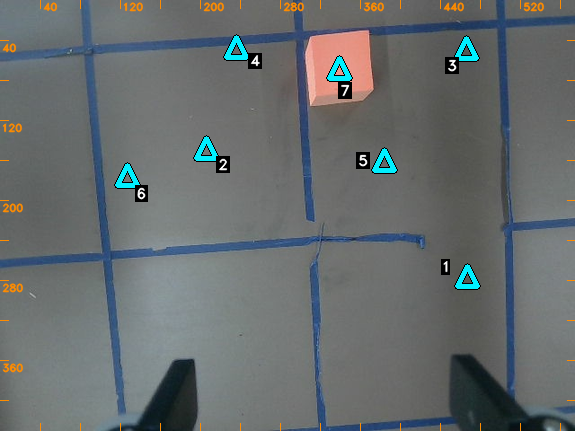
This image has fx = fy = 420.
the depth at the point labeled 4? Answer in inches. Roughly 19.0 inches.
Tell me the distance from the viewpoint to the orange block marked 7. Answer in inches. Approximately 16.9 inches.
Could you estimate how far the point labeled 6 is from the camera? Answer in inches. Roughly 19.3 inches from the viewpoint.
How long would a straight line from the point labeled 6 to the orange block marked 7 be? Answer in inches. ~10.7 inches
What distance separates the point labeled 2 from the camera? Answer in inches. I'd say 19.3 inches.
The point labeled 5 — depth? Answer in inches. Estimated at 19.5 inches.
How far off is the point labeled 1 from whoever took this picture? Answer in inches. Roughly 20.0 inches from the viewpoint.
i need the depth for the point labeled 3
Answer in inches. Roughly 19.1 inches.
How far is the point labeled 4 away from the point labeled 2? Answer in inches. It's about 4.8 inches.
